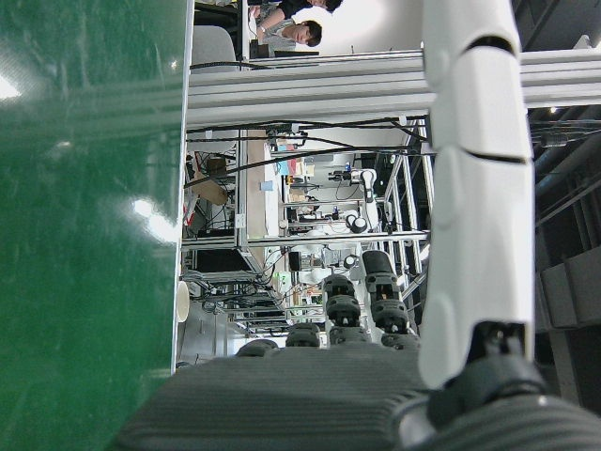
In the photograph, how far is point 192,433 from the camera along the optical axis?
0.252ft

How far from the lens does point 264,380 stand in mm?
89

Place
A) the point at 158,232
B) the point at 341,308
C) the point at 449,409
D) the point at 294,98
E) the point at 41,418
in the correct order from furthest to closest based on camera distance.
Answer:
the point at 294,98, the point at 158,232, the point at 341,308, the point at 41,418, the point at 449,409

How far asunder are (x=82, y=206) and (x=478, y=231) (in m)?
0.188

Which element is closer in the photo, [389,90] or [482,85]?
[482,85]

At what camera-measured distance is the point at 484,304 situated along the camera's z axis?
0.251 ft

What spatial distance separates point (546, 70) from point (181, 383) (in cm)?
57.9

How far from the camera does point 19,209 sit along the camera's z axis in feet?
0.520

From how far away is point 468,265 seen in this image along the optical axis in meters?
0.078

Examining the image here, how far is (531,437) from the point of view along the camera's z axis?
2.83 inches

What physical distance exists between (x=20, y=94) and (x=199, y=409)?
14.9 cm

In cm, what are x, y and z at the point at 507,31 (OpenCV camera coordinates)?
(4.2, -4.0, 8.8)

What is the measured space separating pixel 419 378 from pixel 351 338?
12.8cm

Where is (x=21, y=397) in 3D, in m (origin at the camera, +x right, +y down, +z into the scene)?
(-0.099, 0.060, 0.153)

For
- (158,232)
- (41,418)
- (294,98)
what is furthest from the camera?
(294,98)

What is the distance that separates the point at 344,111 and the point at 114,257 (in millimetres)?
366

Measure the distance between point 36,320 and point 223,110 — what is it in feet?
1.316

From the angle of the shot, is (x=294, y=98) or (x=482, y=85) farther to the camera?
(x=294, y=98)

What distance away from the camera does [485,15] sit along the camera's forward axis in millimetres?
88

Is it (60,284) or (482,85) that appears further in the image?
(60,284)

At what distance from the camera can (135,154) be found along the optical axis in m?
0.276

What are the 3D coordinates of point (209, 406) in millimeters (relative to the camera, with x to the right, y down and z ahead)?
(-17, 33, 81)

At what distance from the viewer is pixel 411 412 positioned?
3.08 inches
